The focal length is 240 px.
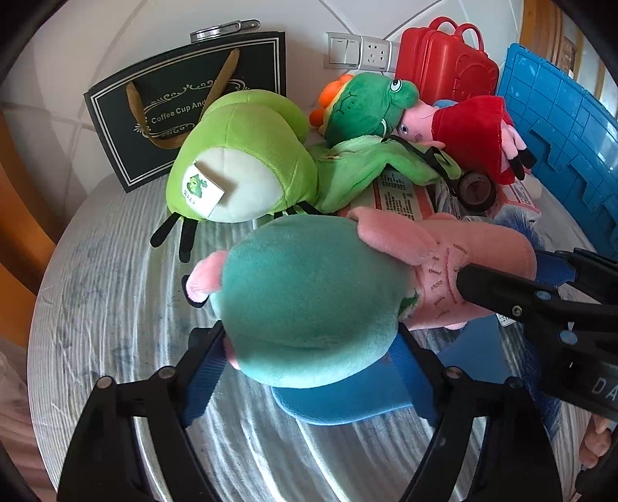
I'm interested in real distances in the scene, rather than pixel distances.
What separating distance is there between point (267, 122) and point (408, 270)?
149 mm

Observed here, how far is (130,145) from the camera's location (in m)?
0.220

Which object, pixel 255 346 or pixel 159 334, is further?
pixel 159 334

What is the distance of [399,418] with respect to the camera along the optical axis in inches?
5.20

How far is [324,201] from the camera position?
183mm

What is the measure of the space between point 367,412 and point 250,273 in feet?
0.353

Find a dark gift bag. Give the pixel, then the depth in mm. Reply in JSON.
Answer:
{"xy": [185, 104], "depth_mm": 226}

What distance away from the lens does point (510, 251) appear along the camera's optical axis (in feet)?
0.283

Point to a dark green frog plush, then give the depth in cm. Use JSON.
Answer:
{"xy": [367, 104], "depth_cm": 21.6}

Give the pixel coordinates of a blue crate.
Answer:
(560,135)

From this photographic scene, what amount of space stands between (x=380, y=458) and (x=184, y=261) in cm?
22.1

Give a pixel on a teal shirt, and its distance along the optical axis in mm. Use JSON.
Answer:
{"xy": [309, 301], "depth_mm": 85}

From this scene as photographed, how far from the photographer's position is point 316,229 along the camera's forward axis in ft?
0.317

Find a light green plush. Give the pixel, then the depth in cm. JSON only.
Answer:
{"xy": [240, 170], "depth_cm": 14.6}

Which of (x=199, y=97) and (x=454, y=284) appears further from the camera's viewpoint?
(x=199, y=97)

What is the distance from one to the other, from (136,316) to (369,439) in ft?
0.698

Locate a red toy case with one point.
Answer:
[444,62]

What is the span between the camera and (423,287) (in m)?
0.108

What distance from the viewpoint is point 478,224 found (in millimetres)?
103

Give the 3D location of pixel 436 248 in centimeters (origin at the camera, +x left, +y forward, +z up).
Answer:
(-6.4, 10.6, 0.7)

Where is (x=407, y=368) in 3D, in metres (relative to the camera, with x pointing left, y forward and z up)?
(-0.041, 0.084, -0.044)

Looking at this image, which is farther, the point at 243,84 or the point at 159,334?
the point at 243,84

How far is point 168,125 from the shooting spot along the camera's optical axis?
235mm
